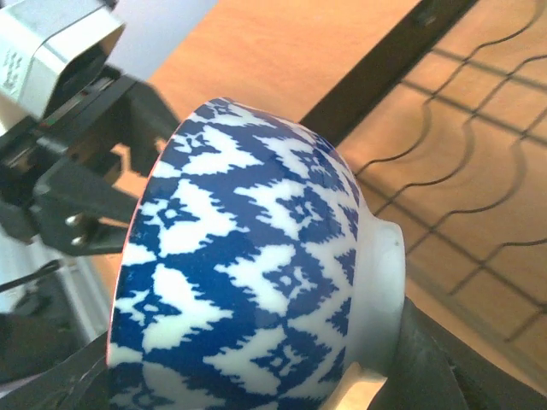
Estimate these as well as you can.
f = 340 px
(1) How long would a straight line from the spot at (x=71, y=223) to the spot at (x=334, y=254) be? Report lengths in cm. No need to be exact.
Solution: About 15 centimeters.
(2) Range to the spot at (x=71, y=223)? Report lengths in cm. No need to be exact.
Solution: About 17 centimeters.
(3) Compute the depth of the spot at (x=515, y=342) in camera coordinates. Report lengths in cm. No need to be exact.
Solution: About 18 centimeters.
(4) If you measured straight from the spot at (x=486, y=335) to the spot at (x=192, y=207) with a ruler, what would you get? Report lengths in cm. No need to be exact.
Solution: About 20 centimeters.
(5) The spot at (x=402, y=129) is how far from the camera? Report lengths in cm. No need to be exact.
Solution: About 27 centimeters.
